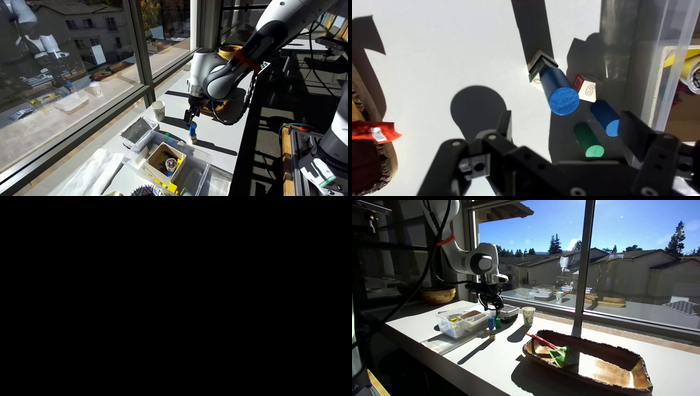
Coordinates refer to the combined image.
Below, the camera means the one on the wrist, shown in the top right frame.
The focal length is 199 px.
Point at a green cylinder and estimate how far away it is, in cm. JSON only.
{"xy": [588, 140], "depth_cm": 30.5}
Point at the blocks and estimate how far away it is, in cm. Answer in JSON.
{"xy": [538, 67], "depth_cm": 24.8}
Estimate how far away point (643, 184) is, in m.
0.072
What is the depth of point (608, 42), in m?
0.285
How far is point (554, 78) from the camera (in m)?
0.202
